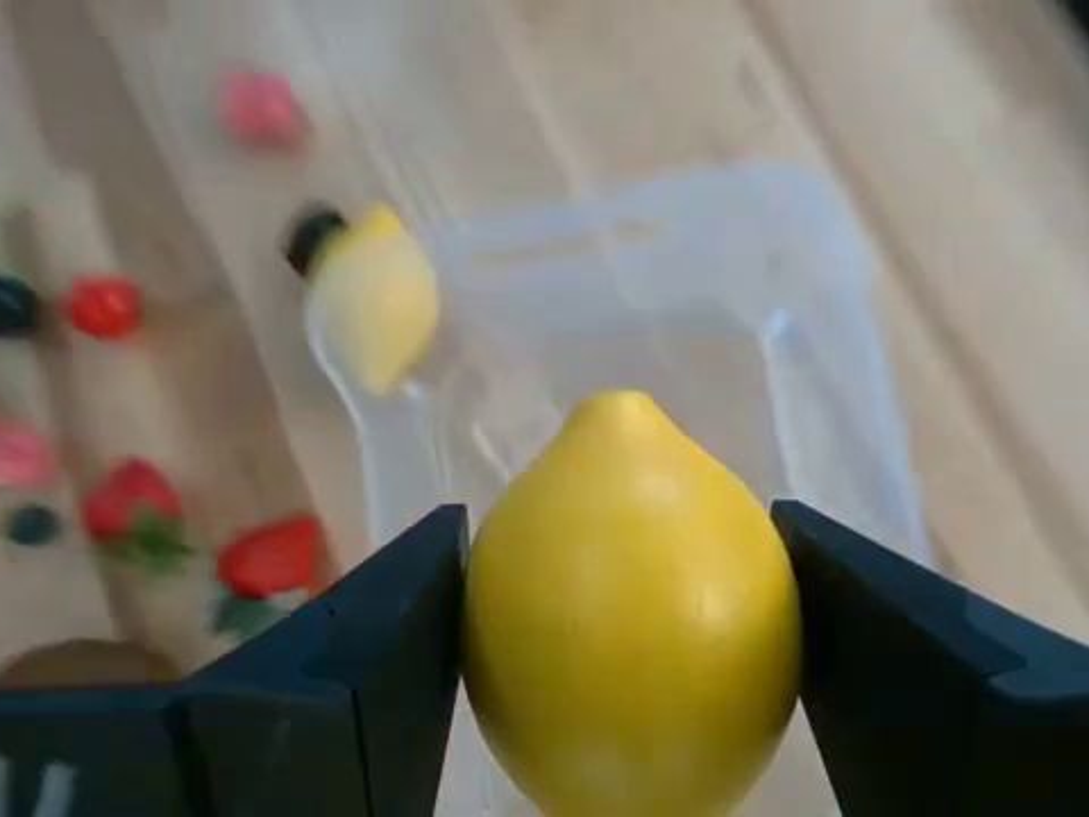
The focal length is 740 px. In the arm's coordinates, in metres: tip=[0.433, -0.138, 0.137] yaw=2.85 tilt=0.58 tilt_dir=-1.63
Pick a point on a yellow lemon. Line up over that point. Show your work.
Yellow lemon: pixel (629, 595)
Spot straight below the gripper: (629, 533)
Gap right in the picture ≈ 0.001 m
Gap up in the picture ≈ -0.007 m
Picture right, in the arm's axes = (cos(yaw), sin(yaw)) = (cos(2.85), sin(2.85)) = (-0.958, 0.287)
Picture up, in the arm's axes = (-sin(yaw), cos(yaw)) = (-0.287, -0.958)
Move = gap right * picture right + gap up * picture up = 0.001 * (-0.958, 0.287) + (-0.007) * (-0.287, -0.958) = (0.001, 0.007) m
New position = tip + move = (0.433, -0.138) + (0.001, 0.007) = (0.434, -0.131) m
Length of the move = sqrt(0.001^2 + 0.007^2) = 0.007 m
Lined up to begin with (within 0.02 m)? 0.007 < 0.02, so yes
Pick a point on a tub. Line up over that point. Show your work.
Tub: pixel (815, 389)
Spot straight below the gripper: (629, 533)
Gap right in the picture ≈ 0.057 m
Gap up in the picture ≈ 0.054 m
Picture right, in the arm's axes = (cos(yaw), sin(yaw)) = (cos(2.85), sin(2.85)) = (-0.958, 0.287)
Picture up, in the arm's axes = (-sin(yaw), cos(yaw)) = (-0.287, -0.958)
Move = gap right * picture right + gap up * picture up = 0.057 * (-0.958, 0.287) + 0.054 * (-0.287, -0.958) = (-0.070, -0.035) m
New position = tip + move = (0.433, -0.138) + (-0.070, -0.035) = (0.363, -0.173) m
Length of the move = sqrt((-0.070)^2 + (-0.035)^2) = 0.078 m
Lined up to begin with (within 0.02 m)? 0.078 >= 0.02, so no
